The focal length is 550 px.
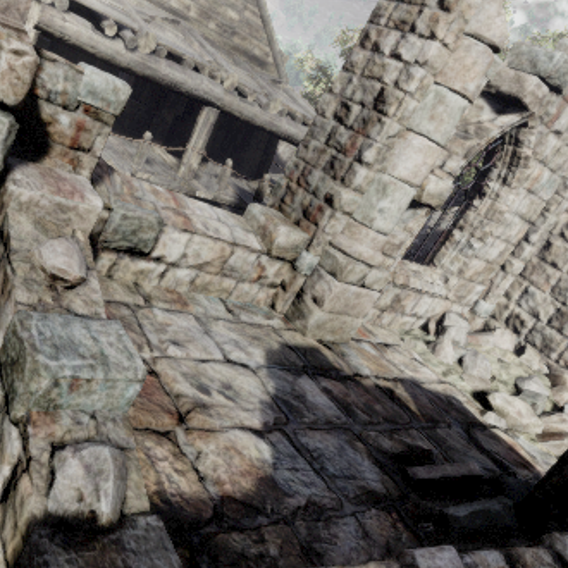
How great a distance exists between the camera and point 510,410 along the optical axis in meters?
8.81

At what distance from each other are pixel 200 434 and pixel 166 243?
2652mm

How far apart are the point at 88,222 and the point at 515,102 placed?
713 centimetres

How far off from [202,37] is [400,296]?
8663mm

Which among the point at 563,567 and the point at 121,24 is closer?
the point at 563,567

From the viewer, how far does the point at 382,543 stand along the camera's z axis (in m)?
4.61

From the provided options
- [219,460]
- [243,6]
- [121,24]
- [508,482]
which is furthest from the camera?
[243,6]

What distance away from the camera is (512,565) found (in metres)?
2.85

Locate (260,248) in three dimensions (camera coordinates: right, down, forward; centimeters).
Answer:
(-35, -48, 738)

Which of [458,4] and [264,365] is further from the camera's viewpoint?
[458,4]

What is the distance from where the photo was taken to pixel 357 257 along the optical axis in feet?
24.9

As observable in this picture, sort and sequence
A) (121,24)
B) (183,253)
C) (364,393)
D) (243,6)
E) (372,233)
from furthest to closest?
(243,6) → (121,24) → (372,233) → (364,393) → (183,253)

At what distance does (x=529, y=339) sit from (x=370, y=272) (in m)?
4.99

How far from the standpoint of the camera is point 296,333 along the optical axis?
7.76 m

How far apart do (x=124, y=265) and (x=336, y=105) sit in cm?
374

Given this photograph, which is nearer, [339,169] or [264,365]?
[264,365]

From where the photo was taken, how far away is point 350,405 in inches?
259

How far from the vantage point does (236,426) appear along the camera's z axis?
4.93 meters

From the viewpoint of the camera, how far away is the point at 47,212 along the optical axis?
4131 mm

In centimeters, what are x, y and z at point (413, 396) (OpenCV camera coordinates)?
(172, 154, 793)

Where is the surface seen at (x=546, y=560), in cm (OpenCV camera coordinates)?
(128, 137, 299)

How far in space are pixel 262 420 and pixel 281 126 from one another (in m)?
10.7

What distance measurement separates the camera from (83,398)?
10.6 ft
